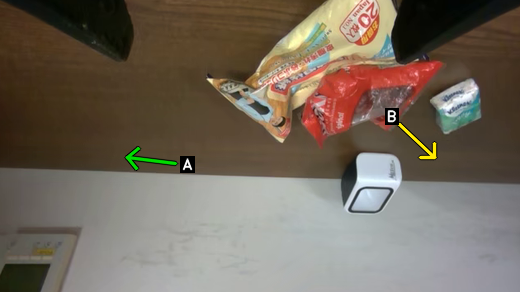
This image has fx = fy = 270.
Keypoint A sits twenty-two inches from the camera.
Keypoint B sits twenty-one inches from the camera.
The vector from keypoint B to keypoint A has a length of twenty-five inches.
